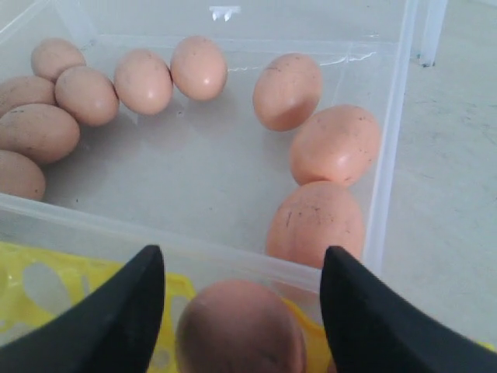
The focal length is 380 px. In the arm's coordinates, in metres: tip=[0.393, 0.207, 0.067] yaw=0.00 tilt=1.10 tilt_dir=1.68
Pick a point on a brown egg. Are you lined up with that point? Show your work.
Brown egg: pixel (241, 330)
Going straight down, the gripper lands at: (249, 284)
Offset right in the picture ≈ -0.002 m
Offset up in the picture ≈ -0.016 m
Picture right, in the arm's axes = (cos(yaw), sin(yaw)) = (cos(0.00), sin(0.00)) = (1.000, 0.000)
Picture up, in the arm's axes = (-sin(yaw), cos(yaw)) = (0.000, 1.000)
Move = offset right × picture right + offset up × picture up = -0.002 × (1.000, 0.000) + (-0.016) × (0.000, 1.000) = (-0.002, -0.016) m
Goal = tip + move = (0.393, 0.207) + (-0.002, -0.016) = (0.391, 0.191) m
Length of the move = √((-0.002)² + (-0.016)²) = 0.016 m
Lined up (within 0.02 m)? 0.016 < 0.02, so yes
